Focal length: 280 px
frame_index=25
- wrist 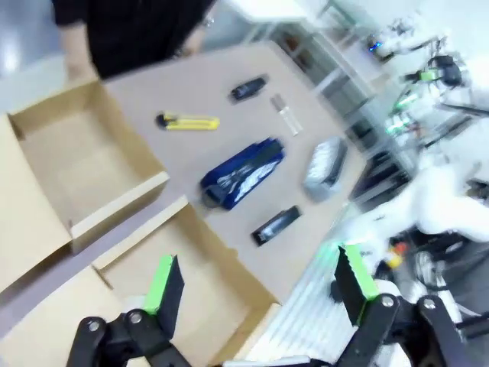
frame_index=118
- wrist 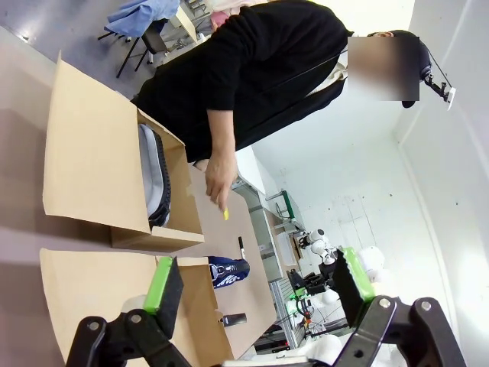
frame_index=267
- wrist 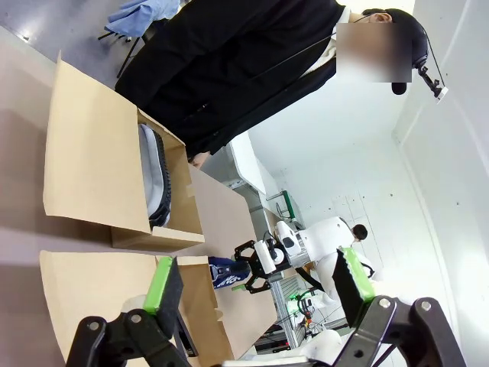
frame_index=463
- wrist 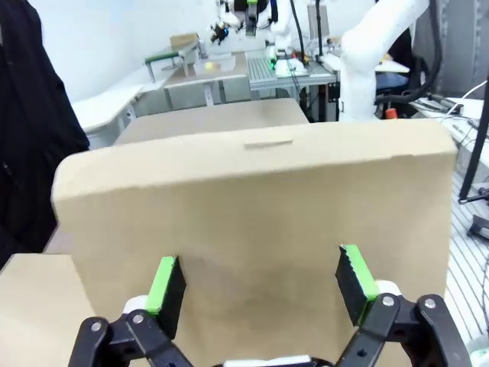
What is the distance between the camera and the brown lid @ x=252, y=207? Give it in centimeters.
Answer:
About 12.6 cm
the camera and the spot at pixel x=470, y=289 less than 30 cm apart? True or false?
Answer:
False
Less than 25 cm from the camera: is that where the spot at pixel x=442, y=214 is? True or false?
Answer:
True
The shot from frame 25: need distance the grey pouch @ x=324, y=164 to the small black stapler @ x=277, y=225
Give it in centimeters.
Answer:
About 28.4 cm
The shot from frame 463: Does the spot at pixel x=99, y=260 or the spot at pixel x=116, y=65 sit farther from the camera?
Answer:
The spot at pixel x=116, y=65
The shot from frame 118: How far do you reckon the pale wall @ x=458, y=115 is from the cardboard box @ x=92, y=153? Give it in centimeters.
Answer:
About 301.5 cm
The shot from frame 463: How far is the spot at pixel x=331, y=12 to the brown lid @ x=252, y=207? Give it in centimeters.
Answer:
About 327.8 cm
